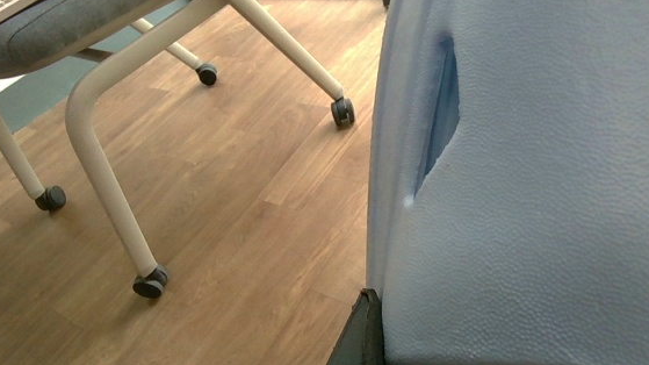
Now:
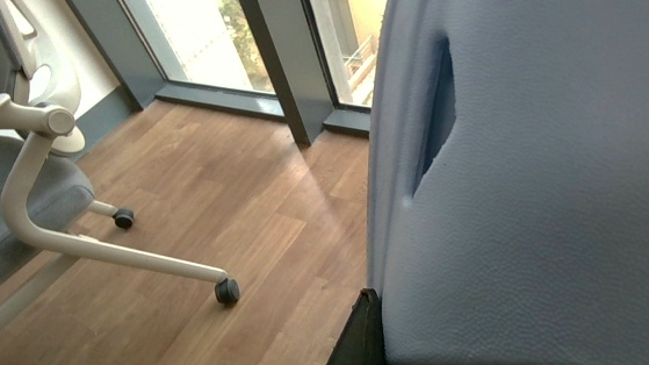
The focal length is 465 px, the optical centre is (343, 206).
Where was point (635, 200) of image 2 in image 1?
moved
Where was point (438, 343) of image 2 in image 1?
on the gripper
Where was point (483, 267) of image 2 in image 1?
moved
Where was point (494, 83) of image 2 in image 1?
moved
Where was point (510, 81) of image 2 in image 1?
moved
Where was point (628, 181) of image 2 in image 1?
moved
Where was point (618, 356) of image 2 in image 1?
on the gripper
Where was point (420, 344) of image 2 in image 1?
on the gripper
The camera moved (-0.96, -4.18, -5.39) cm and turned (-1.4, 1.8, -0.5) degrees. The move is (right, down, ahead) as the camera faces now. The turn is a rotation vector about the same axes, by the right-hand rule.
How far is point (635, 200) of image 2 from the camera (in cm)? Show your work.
In image 1: it moved, so can't triangulate
Depth ≈ 5.9 cm
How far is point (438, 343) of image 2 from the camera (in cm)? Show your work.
In image 1: it moves with the camera, so can't triangulate
Depth ≈ 6.6 cm
